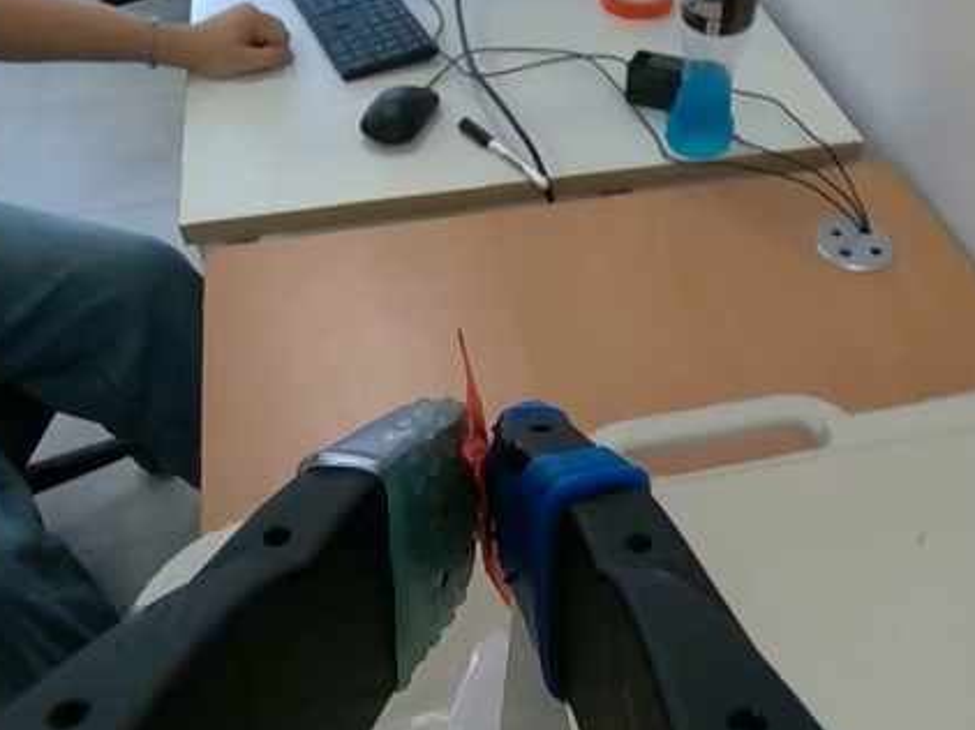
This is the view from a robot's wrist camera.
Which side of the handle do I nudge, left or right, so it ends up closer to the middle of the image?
Right
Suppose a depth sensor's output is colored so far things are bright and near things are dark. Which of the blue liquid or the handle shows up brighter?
The blue liquid
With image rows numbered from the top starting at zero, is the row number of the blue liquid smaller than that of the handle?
Yes
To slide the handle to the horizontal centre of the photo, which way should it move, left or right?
Left
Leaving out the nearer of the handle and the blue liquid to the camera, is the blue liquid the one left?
Yes
